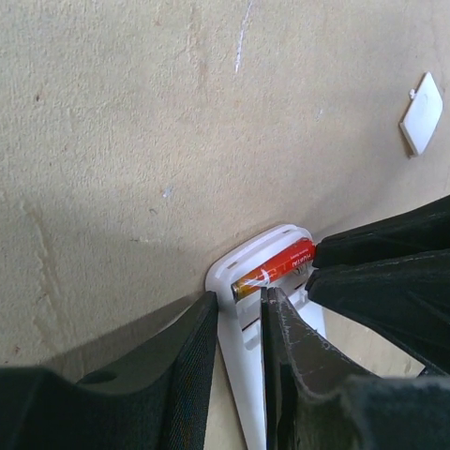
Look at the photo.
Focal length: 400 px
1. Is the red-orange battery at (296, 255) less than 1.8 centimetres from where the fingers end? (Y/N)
N
